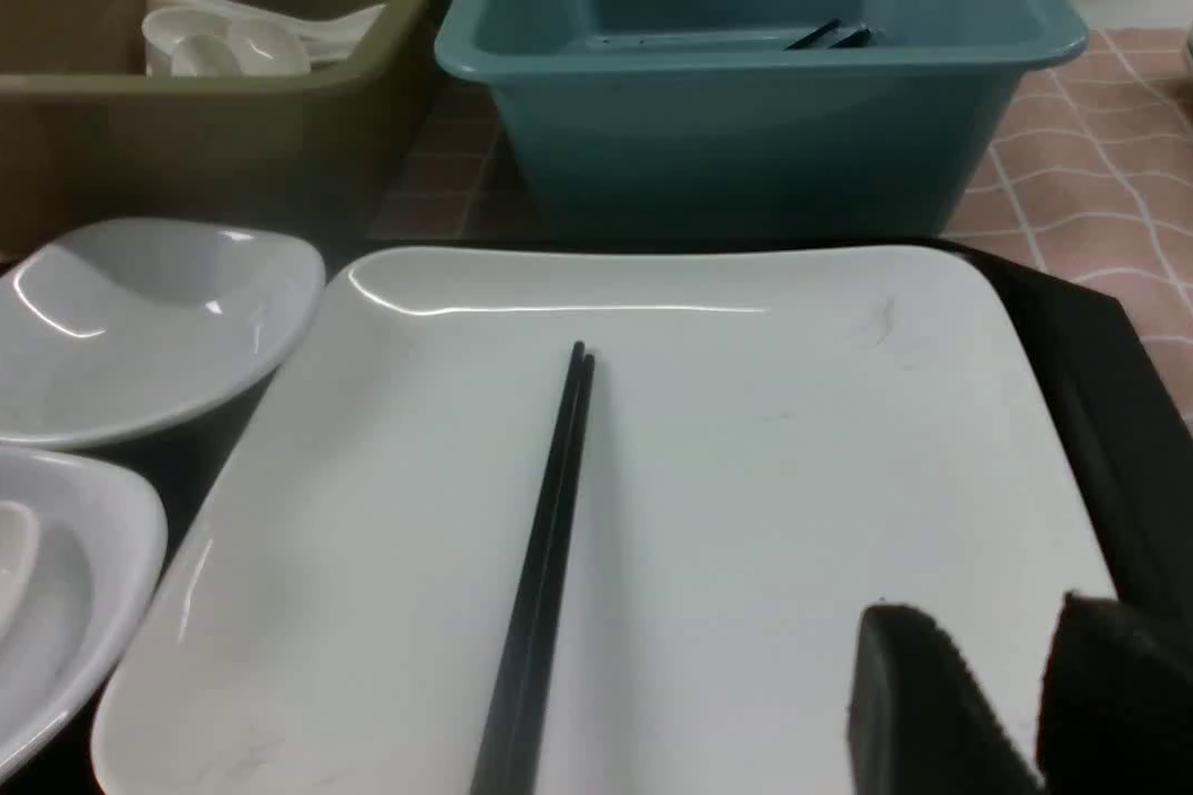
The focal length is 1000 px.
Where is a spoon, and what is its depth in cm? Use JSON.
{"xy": [266, 48], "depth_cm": 55.9}
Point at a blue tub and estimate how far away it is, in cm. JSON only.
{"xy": [694, 130], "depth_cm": 37.6}
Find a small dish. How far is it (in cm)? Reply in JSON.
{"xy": [154, 310], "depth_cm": 40.8}
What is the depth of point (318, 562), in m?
0.31
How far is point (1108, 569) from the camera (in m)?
0.29
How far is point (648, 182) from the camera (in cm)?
40.0
